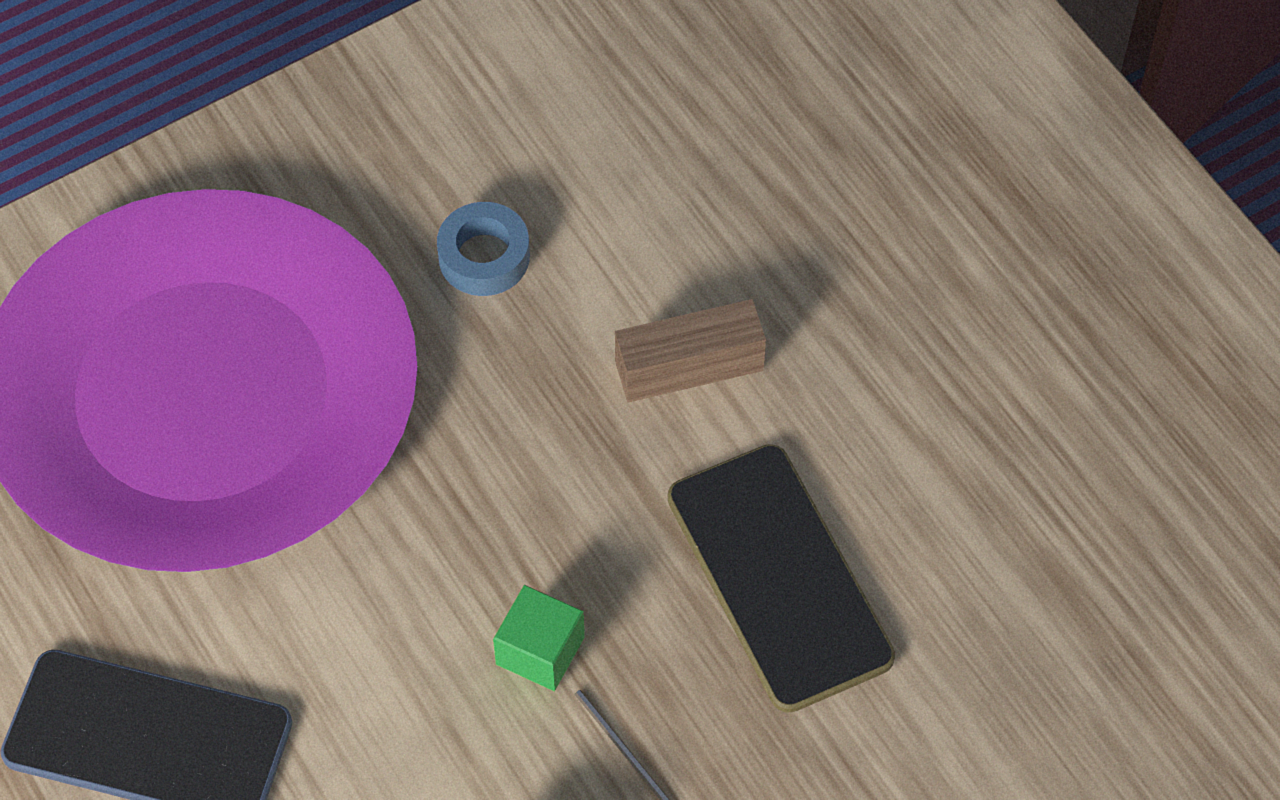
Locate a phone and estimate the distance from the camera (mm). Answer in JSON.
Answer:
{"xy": [143, 733], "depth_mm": 1513}

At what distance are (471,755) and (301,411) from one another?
23.6 cm

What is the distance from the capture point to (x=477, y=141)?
67.41 inches

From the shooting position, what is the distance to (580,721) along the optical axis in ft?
5.004

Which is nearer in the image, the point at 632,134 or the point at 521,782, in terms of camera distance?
the point at 521,782

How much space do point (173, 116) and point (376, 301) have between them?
91.7cm

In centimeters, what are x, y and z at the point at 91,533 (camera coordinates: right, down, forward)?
(-30.6, 7.5, 156.1)

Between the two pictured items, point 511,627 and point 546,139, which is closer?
point 511,627

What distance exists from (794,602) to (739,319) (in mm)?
171

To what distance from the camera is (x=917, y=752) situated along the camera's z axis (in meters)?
1.516

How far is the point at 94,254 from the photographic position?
165.3 centimetres

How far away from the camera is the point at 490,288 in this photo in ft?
5.418

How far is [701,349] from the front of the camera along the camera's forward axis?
159.8 cm

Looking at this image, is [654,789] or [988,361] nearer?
[654,789]

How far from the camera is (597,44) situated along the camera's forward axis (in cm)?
174.8

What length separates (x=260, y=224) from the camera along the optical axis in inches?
65.46

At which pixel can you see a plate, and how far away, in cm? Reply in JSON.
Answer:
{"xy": [200, 380], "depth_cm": 162.6}

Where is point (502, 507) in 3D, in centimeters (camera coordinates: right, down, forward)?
(-7.8, 6.1, 158.9)

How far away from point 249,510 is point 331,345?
11.7cm
